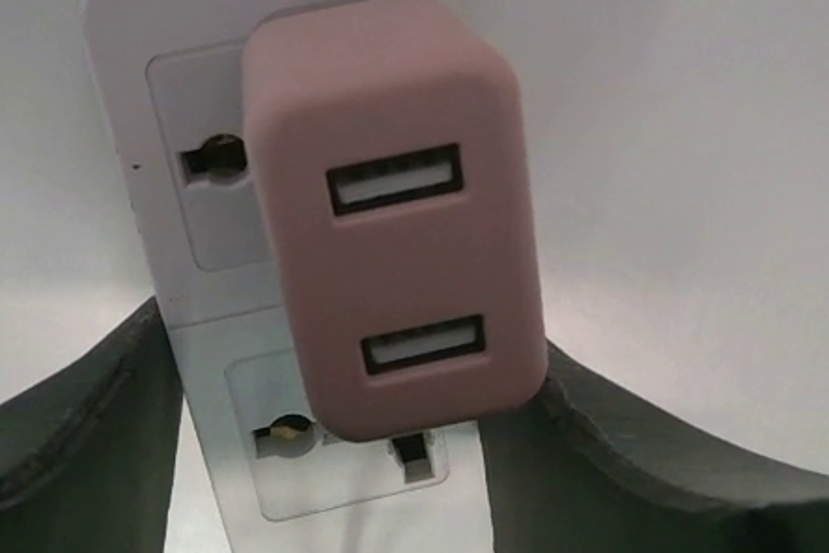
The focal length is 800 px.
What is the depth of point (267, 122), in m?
0.075
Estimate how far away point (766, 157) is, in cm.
15.9
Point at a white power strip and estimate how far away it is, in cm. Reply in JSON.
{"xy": [355, 529], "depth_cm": 14.9}
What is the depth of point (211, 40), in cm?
10.9
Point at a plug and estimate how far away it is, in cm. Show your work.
Position in the image: (383, 109)
Edges: (269, 240), (527, 187)
Span in pixels = √((527 - 269)² + (240 - 187)²) = 263 px
True span ≈ 2.6 cm
Distance = focal length × true span / span in pixels = 800 × 2.6 / 263 = 7.9 cm
